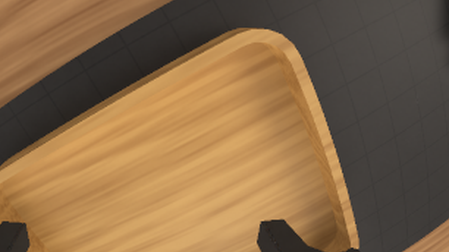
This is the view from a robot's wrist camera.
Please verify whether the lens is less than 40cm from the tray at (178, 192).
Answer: yep
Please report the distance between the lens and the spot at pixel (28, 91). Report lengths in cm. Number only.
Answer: 13.2
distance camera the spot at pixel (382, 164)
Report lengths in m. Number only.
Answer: 0.179
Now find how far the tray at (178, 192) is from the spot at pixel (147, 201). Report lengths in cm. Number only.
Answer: 1.6
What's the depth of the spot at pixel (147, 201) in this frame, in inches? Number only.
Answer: 6.2
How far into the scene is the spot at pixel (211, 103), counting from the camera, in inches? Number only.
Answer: 5.8
